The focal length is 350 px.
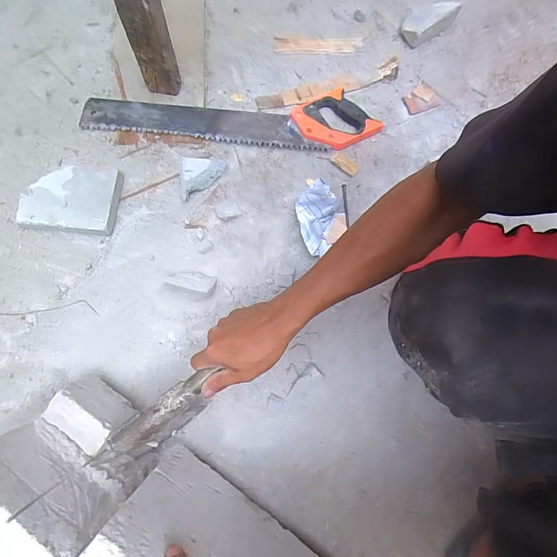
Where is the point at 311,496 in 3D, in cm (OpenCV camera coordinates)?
(4.9, 32.5, 52.4)

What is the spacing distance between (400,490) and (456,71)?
0.806 m

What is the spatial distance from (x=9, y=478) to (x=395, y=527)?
499 mm

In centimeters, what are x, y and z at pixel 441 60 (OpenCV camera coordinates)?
(34.3, -46.1, 74.1)

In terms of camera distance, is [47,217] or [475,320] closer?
[475,320]

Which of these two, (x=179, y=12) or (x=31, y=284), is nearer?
(x=31, y=284)

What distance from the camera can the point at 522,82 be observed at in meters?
0.727

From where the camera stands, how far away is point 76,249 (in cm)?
60.8

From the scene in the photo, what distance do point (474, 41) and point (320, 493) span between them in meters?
0.943

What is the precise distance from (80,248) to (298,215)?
0.382m

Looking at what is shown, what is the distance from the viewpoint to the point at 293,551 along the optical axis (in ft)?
1.540

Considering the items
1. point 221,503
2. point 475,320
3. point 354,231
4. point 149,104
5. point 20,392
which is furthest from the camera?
point 149,104

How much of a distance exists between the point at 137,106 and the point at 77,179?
18.6 centimetres

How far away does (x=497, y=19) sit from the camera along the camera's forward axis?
2.539 feet

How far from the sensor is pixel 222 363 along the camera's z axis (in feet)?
1.388

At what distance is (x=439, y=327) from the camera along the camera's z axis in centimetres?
21.9

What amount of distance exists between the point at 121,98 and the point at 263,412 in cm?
65.0

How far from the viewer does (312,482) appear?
52.9 cm

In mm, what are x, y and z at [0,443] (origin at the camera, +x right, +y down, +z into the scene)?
(-312, 186, 395)

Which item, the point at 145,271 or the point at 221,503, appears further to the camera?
the point at 145,271

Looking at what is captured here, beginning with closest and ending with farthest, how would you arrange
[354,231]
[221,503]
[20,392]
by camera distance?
1. [354,231]
2. [221,503]
3. [20,392]

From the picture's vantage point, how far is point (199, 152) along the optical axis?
2.175 feet

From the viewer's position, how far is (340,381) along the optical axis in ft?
1.856
